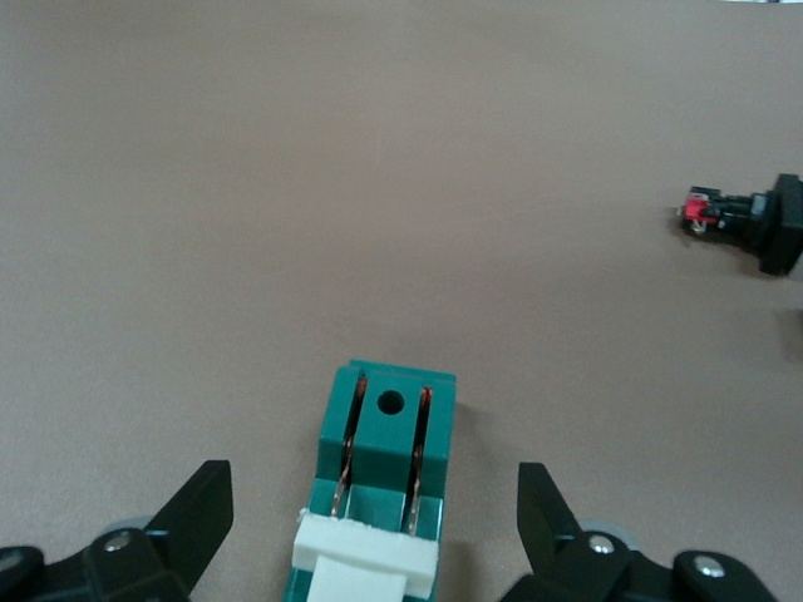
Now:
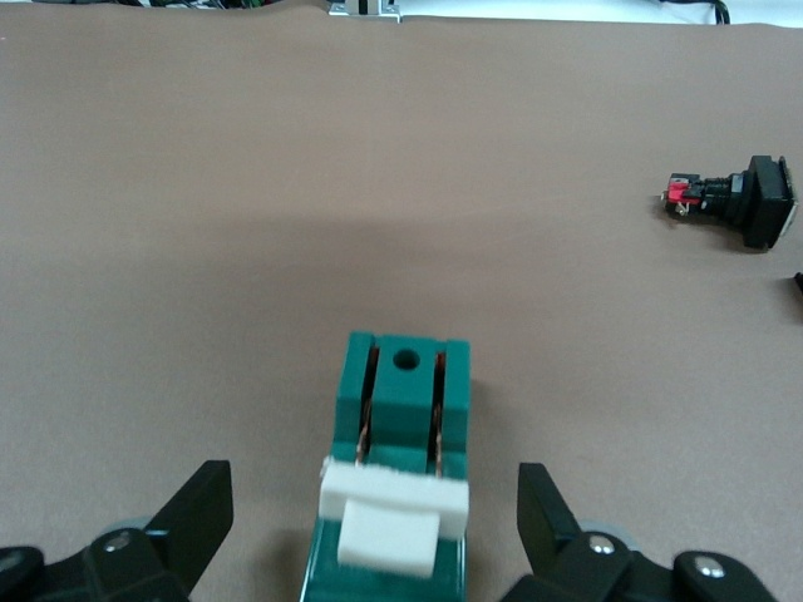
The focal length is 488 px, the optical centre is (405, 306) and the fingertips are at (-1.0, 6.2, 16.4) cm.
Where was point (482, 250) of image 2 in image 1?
[485, 261]
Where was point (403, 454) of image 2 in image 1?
[382, 496]
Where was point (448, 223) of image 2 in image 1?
[454, 229]
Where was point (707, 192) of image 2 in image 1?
[726, 210]
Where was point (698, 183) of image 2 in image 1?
[717, 200]
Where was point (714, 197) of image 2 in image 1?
[733, 216]
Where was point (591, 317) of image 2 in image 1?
[590, 342]
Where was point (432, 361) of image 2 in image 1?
[417, 400]
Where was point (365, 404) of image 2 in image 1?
[348, 443]
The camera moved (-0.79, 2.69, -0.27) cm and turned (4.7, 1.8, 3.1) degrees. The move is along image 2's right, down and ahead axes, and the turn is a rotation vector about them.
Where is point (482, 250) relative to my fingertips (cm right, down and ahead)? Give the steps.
In image 1: (485, 261)
Lens distortion: small
Without the rotation = (485, 261) rotated by (-4.7, -1.8, -3.1) degrees = (468, 297)
Disparity in y = 297 - 250 = 47 px
Pixels from centre = 297 - 306 = -9 px
Depth = (focal length × move down - pixels from centre × move ahead) / disparity = (488 × 2.69 - (-9) × (-0.27)) / 47 = (1312.72 - 2.43) / 47 = 1310.29 / 47 = 27.9 cm
Right of the camera = (x - centre x) × depth / focal length = (482 - 405) × 27.9 / 488 = 4.4 cm
Down from the camera = (y - centre y) × depth / focal length = (250 - 306) × 27.9 / 488 = -3.2 cm
Offset = (right, down, depth) - fingertips = (4.4, -3.2, 27.9) - (-1.0, 6.2, 16.4) = (5.4, -9.4, 11.5) cm
Is that point where the fingertips would close? no
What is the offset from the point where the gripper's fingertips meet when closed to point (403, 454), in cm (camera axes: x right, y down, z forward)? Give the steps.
In image 1: (382, 496)
Lens distortion: small
Without the rotation = (382, 496) rotated by (-4.7, -1.8, -3.1) degrees = (377, 546)
Disparity in y = 546 - 454 = 92 px
Pixels from centre = 546 - 306 = 240 px
Depth = (focal length × move down - pixels from centre × move ahead) / disparity = (488 × 2.69 - 240 × (-0.27)) / 92 = (1312.72 - (-64.8)) / 92 = 1377.52 / 92 = 15.0 cm
Right of the camera = (x - centre x) × depth / focal length = (403 - 405) × 15.0 / 488 = -0.1 cm
Down from the camera = (y - centre y) × depth / focal length = (454 - 306) × 15.0 / 488 = 4.5 cm
Offset = (right, down, depth) - fingertips = (-0.1, 4.5, 15.0) - (-1.0, 6.2, 16.4) = (0.9, -1.7, -1.4) cm
Is that point where the fingertips would close? maybe
